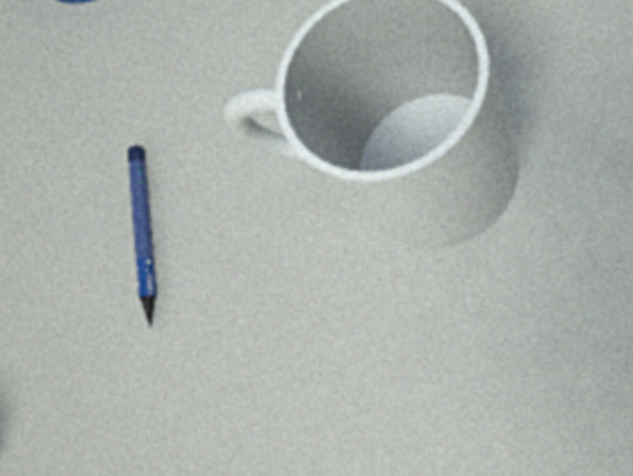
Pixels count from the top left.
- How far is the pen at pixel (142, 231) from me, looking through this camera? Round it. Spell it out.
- thirty-six centimetres
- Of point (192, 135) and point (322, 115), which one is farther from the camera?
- point (192, 135)
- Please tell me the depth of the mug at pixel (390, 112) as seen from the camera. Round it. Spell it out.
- thirty-three centimetres
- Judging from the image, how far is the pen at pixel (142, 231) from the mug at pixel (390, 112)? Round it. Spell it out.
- thirteen centimetres
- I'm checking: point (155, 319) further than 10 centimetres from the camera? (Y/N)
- Y
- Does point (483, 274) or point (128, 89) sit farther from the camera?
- point (128, 89)
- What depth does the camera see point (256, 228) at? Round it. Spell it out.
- thirty-five centimetres
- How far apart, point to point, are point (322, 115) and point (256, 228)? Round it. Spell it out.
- eight centimetres
